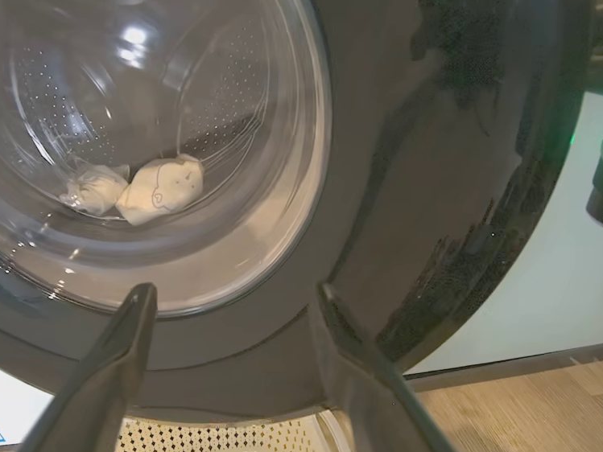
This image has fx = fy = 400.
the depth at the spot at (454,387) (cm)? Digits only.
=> 69.0
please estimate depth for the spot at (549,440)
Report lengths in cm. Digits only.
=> 63.0
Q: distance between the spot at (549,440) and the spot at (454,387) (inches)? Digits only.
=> 5.6
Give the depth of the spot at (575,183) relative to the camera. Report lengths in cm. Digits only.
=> 46.4
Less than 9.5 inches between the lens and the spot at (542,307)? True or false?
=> false
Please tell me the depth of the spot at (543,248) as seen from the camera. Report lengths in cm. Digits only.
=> 51.1
